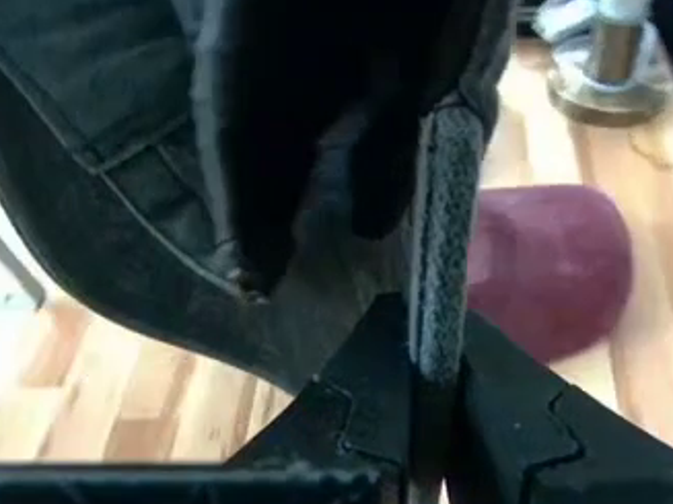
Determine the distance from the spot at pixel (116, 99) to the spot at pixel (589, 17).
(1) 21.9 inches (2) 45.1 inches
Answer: 1
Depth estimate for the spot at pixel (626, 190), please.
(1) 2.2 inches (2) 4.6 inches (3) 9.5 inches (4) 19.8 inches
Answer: 4
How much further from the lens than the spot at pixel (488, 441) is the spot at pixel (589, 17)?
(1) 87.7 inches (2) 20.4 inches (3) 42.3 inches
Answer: 2
